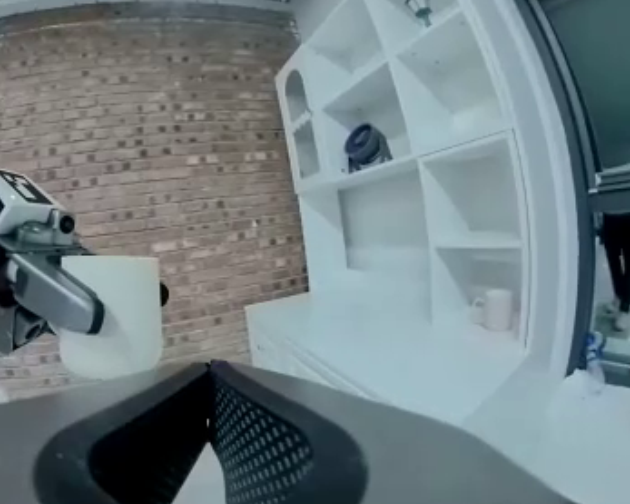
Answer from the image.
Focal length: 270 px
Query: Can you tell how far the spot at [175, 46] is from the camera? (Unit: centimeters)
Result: ~113.6 centimeters.
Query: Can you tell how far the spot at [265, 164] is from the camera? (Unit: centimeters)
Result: ~145.2 centimeters.
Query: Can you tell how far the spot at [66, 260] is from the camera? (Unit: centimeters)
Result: ~13.5 centimeters.
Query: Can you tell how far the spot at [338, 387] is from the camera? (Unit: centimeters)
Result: ~67.7 centimeters.
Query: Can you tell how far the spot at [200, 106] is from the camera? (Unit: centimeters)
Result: ~123.3 centimeters.
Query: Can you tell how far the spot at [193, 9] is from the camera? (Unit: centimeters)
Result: ~118.1 centimeters.
